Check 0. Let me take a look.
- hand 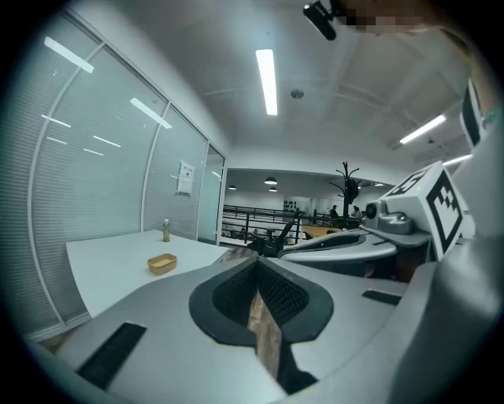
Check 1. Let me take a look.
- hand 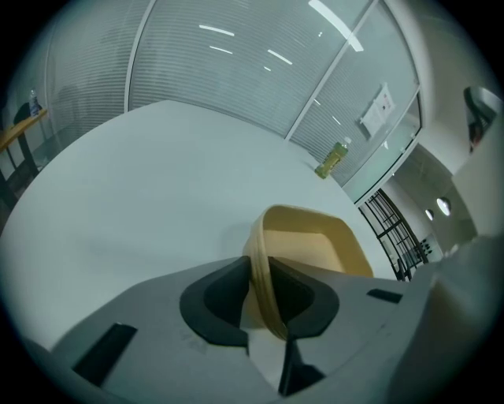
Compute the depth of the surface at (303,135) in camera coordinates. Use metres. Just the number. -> 0.8
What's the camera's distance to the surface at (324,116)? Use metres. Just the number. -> 0.7
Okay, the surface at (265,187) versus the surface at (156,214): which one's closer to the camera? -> surface at (156,214)
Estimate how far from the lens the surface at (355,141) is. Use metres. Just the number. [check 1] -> 0.9
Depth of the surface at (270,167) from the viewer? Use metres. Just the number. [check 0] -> 2.9
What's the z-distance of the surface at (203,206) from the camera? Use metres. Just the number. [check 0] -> 2.4
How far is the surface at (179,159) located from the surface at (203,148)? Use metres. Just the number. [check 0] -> 0.7
